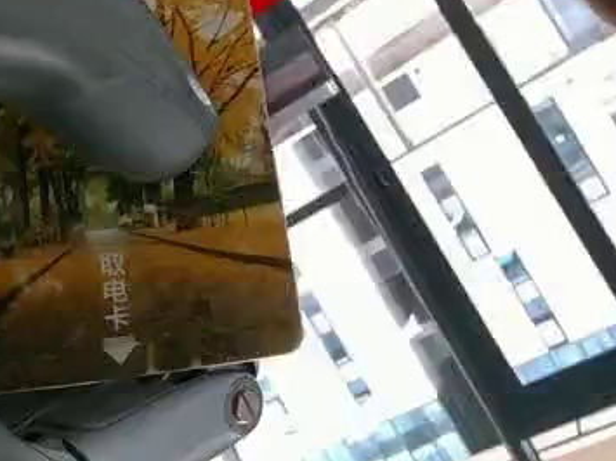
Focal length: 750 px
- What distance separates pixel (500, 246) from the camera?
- 337 cm.
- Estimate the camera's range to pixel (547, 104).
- 325 cm.
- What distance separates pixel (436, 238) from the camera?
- 343 cm.
